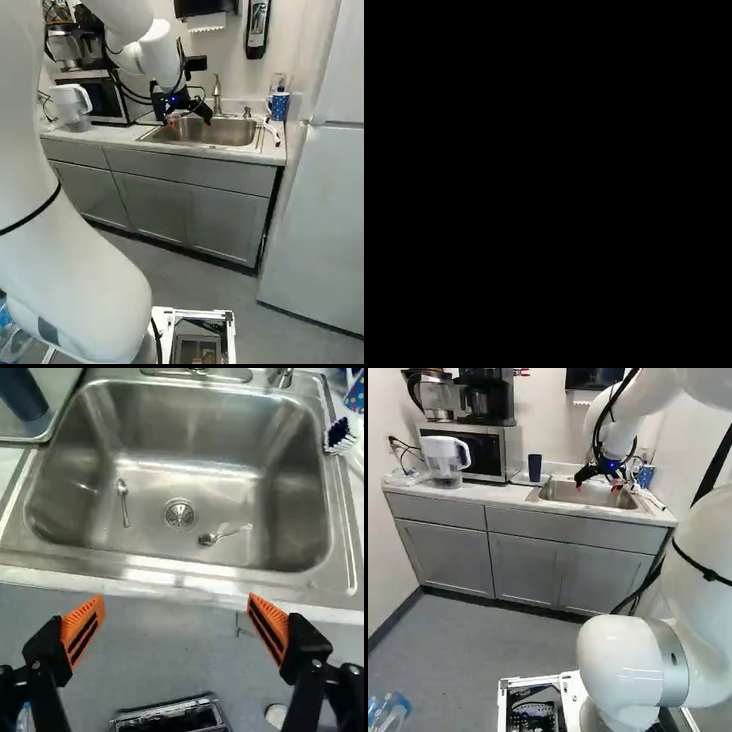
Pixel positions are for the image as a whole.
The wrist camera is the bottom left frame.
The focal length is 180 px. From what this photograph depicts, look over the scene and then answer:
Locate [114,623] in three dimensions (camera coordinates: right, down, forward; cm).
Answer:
(-40.7, 44.9, 106.4)

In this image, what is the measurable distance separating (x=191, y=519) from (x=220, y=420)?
0.262 metres

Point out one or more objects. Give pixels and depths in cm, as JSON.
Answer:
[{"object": "drain", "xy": [178, 514], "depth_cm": 55.9}]

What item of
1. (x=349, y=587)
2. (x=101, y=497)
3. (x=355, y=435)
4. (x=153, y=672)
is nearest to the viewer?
(x=349, y=587)

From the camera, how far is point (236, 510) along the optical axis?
0.564 meters

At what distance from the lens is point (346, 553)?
0.303 meters

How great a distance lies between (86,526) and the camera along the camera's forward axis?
46.7cm

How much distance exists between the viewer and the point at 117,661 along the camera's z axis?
1.005m

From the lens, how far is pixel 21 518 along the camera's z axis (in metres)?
0.307

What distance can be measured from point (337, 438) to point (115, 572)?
0.453 metres

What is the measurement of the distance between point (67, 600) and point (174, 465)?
102.6cm

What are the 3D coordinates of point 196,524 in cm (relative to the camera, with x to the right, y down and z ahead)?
(4.4, -7.6, 55.1)

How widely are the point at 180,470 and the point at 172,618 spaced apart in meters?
0.842

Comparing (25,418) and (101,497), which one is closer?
(25,418)

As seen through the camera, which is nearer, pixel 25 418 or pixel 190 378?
pixel 25 418

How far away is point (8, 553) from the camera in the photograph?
0.287 meters

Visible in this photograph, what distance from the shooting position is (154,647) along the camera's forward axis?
3.409 ft

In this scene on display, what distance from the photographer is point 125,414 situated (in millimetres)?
484
